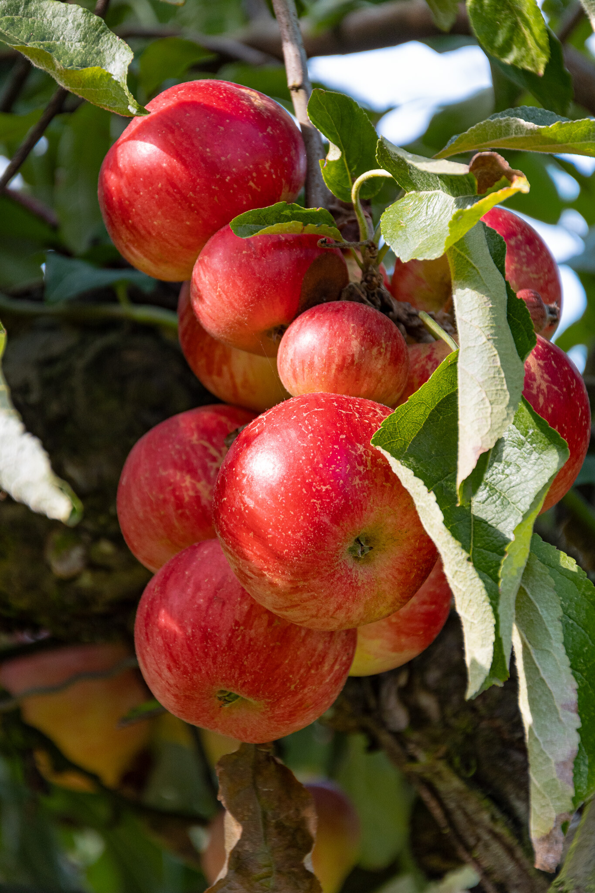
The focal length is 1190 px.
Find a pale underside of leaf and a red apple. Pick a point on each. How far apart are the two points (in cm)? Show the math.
Pale underside of leaf: pixel (482, 518), depth ≈ 34.4 cm
Red apple: pixel (320, 515), depth ≈ 35.8 cm
Offset in the image plane ≈ 4.7 cm
Depth offset = 35.8 − 34.4 = 1.4 cm
Total distance = √(offset in the image plane² + depth offset²) = √(4.7² + 1.4²) = 4.9 cm
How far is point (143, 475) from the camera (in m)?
0.451
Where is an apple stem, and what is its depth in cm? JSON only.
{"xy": [357, 202], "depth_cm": 39.9}
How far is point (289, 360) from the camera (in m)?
0.395
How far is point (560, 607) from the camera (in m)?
0.358
